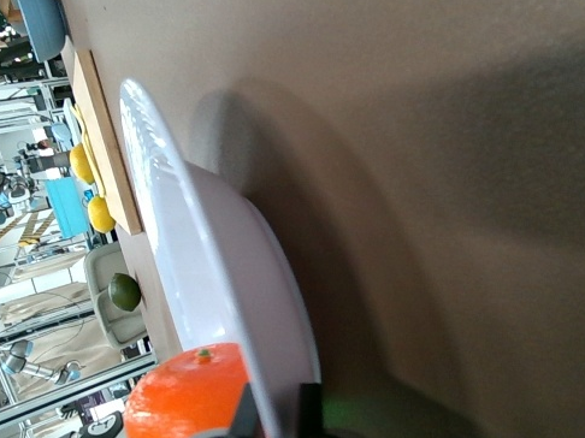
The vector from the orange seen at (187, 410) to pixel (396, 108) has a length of one hundred twenty-three millimetres.
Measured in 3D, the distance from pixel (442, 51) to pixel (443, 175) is twenty-five millimetres.
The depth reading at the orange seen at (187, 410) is one hundred sixty-one millimetres.
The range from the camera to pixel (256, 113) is one hundred eighty-two millimetres.
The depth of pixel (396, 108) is one hundred nine millimetres.
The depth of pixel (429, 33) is ninety-four millimetres.
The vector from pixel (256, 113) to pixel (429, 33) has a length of ninety-seven millimetres.
